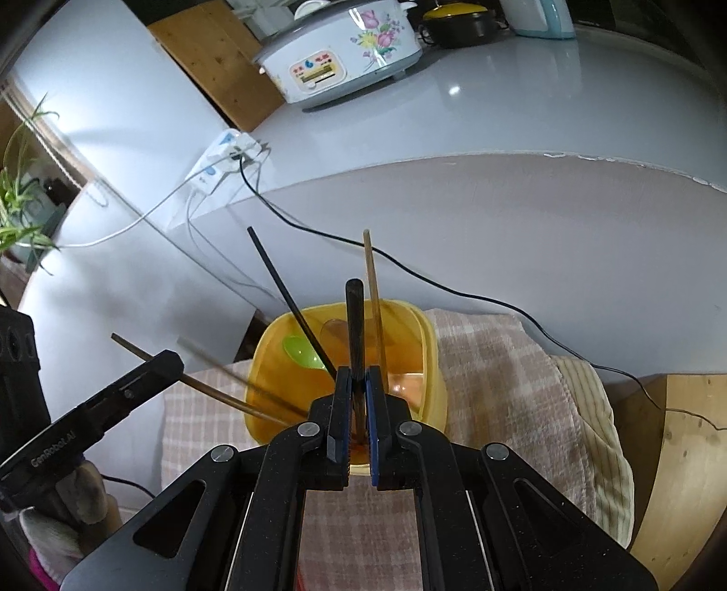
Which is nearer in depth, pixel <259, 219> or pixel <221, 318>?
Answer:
Pixel <259, 219>.
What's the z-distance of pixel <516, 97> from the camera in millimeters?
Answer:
Approximately 178 mm.
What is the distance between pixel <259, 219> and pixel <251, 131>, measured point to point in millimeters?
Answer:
Approximately 418 mm.
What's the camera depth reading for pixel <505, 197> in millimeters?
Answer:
Approximately 177 mm.
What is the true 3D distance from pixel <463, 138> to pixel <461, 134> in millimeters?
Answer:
Approximately 8 mm.
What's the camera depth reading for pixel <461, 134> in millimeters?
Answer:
Approximately 176 mm.
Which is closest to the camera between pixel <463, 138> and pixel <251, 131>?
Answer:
Pixel <463, 138>.
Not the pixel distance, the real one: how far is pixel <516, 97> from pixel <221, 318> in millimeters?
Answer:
Approximately 668 mm.
